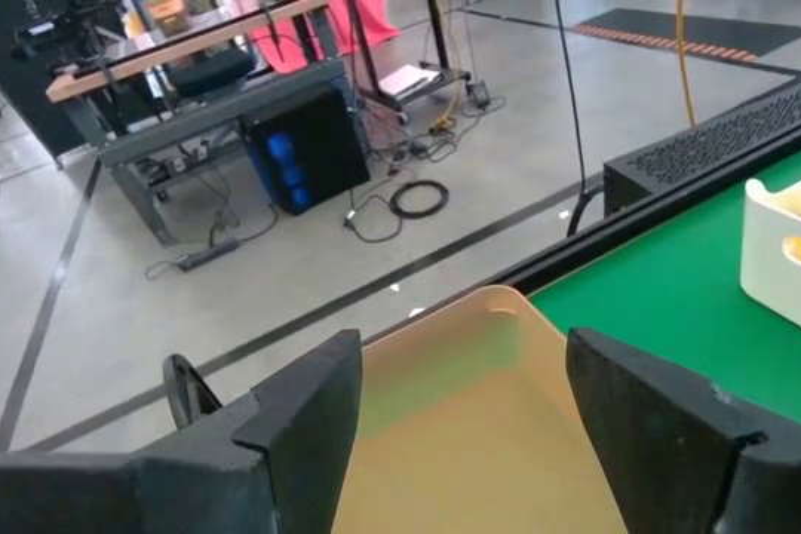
<question>To point the jaws dead-on at the tan tray @ x=475, y=462, how much should they move horizontally and vertically in the gripper's frame? Answer in a sentence.</question>
<answer>The move is 1.0 in to the right and 6.0 in down.</answer>
<question>How far in front of the tool tip does the tan tray @ x=475, y=462 sit along the gripper's axis, ignoring sideways offset? Tell me briefly.</question>
<answer>5.4 in from the fingertips.</answer>
